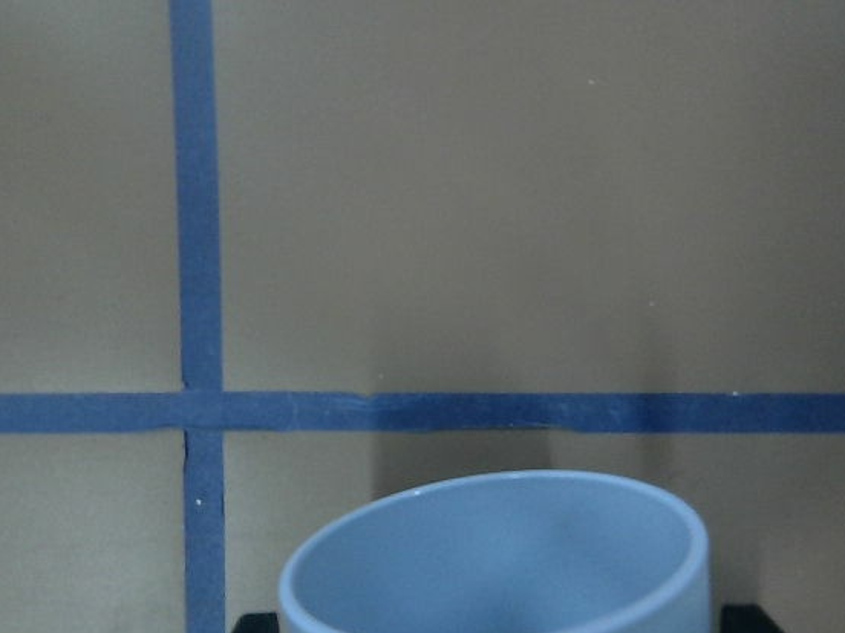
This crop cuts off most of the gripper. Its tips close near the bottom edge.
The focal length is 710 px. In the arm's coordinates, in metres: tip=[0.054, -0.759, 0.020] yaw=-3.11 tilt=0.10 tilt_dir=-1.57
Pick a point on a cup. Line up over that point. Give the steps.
Cup: pixel (496, 603)
Where the gripper would land: (495, 624)
Gap right in the image ≈ 0.001 m
Gap up in the image ≈ 0.002 m
Image right, in the arm's axes = (cos(yaw), sin(yaw)) = (cos(-3.11), sin(-3.11)) = (-1.000, -0.032)
Image up, in the arm's axes = (-sin(yaw), cos(yaw)) = (0.032, -1.000)
Move = gap right × image right + gap up × image up = 0.001 × (-1.000, -0.032) + 0.002 × (0.032, -1.000) = (-0.001, -0.002) m
Goal = tip + move = (0.054, -0.759) + (-0.001, -0.002) = (0.053, -0.761) m
Length of the move = √((-0.001)² + (-0.002)²) = 0.002 m
Lined up before moving (within 0.02 m)? 0.002 < 0.02, so yes
